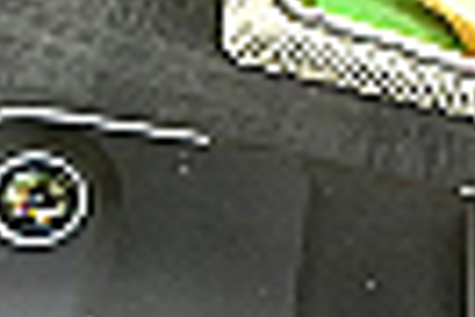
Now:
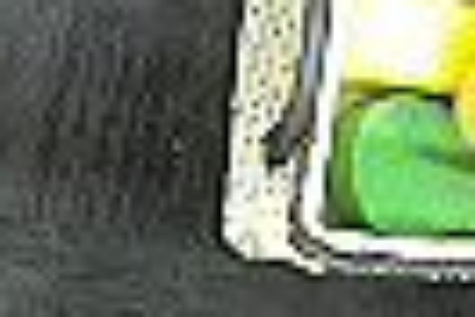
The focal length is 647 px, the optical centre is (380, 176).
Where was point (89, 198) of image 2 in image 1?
[127, 1]
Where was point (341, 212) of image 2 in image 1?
hidden
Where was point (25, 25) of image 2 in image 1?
out of view
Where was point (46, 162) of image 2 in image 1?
out of view
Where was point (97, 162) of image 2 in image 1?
out of view
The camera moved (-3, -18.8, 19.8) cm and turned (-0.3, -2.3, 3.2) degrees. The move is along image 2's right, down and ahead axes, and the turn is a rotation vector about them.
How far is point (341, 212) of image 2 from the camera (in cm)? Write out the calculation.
Match in image 1: hidden, so can't triangulate
Depth ≈ 51.8 cm
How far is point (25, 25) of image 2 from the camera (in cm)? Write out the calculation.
Match in image 1: out of view, so can't triangulate
Depth ≈ 46.4 cm
